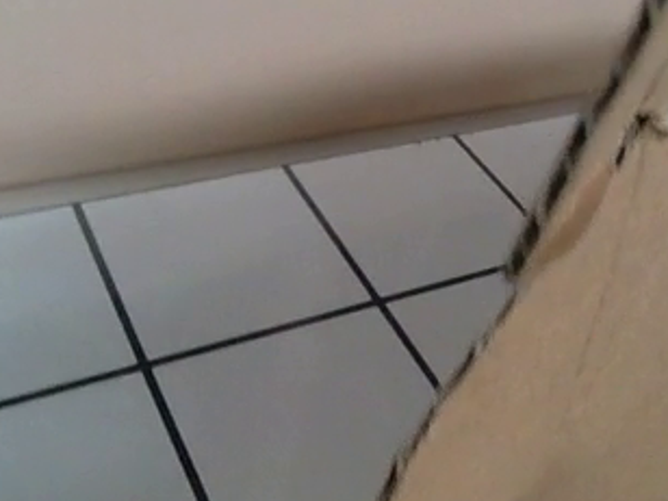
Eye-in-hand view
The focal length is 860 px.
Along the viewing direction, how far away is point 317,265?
37.4 centimeters
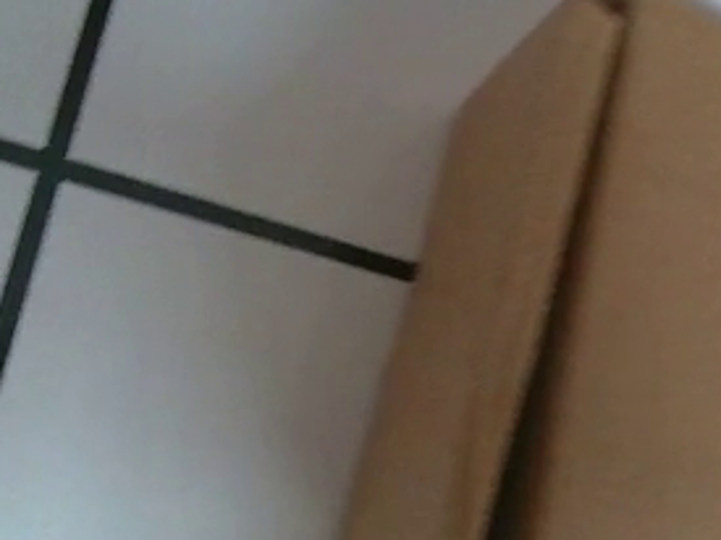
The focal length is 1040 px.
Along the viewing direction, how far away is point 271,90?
18.9 centimeters
